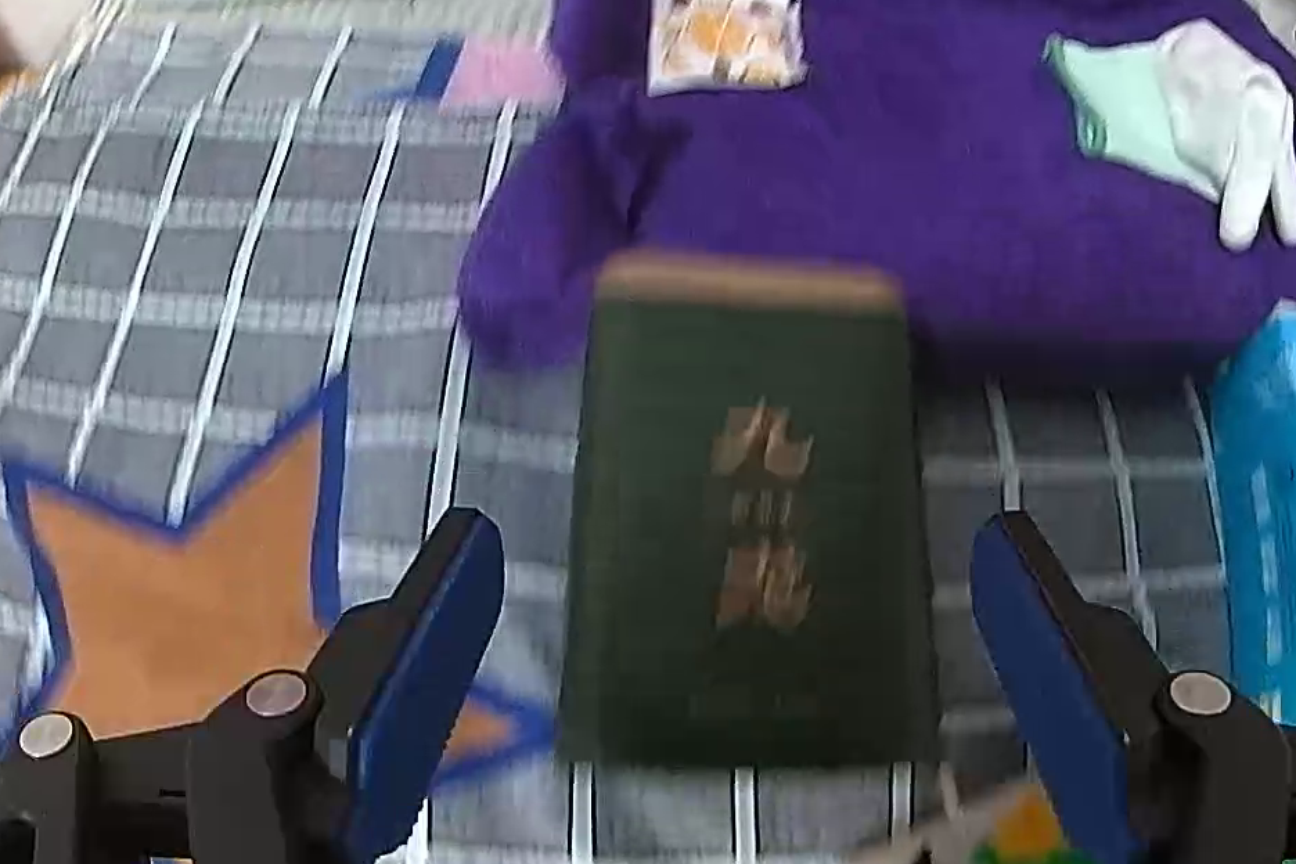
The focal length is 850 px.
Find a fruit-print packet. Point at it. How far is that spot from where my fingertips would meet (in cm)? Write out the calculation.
Where the fingertips would meet: pixel (735, 528), depth: about 13.1 cm
Fruit-print packet: pixel (727, 33), depth: about 32.8 cm
Forward = object depth - fingertip depth = 32.8 - 13.1 = 19.7 cm
Right of the fingertips: about -0.4 cm
Down from the fingertips: about -14.4 cm
Straight-line distance = sqrt(forward^2 + right^2 + down^2) = sqrt(19.7^2 + (-0.4)^2 + (-14.4)^2) = 24.4 cm
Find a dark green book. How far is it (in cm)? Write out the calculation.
Pixel: (745, 508)
Opposite edges: (571, 508), (923, 526)
Size in pixels = sqrt((923 - 571)^2 + (526 - 508)^2) = 352 px
Real size: about 7.6 cm
Distance = focal length * real size / size in pixels = 850 * 7.6 / 352 = 18.4 cm
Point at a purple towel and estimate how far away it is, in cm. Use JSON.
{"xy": [891, 190], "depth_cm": 30.3}
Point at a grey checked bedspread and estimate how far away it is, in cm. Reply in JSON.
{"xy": [198, 231], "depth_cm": 25.5}
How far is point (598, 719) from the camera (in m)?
0.150
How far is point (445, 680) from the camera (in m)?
0.088
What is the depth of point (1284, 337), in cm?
23.4
